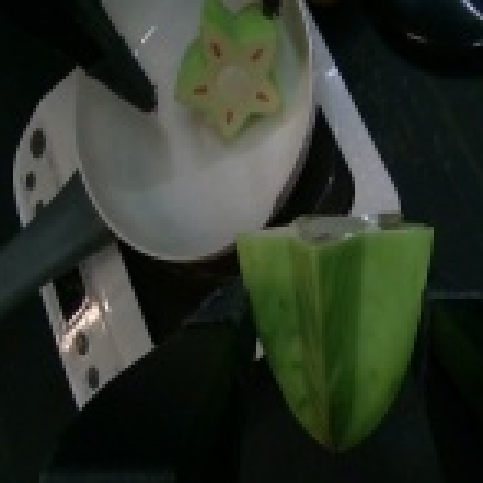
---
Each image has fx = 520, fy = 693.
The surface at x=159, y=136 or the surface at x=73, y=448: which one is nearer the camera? The surface at x=73, y=448.
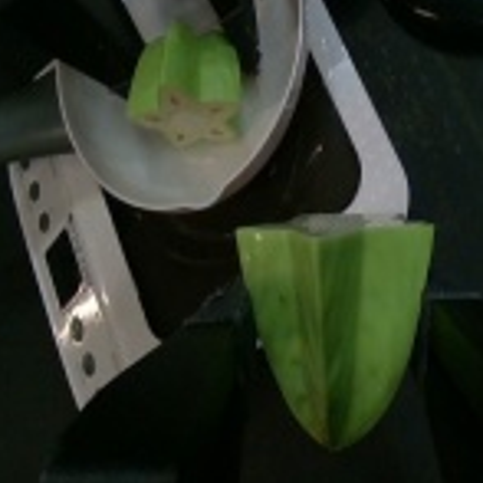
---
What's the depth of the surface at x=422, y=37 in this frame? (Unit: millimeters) 244 millimeters.
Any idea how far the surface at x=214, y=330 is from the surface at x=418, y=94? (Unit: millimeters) 174 millimeters.
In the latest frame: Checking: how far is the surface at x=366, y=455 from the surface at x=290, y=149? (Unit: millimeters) 112 millimeters.
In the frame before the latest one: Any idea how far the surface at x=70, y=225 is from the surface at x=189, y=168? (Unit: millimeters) 59 millimeters.
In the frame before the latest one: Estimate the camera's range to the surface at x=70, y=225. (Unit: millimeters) 251 millimeters.
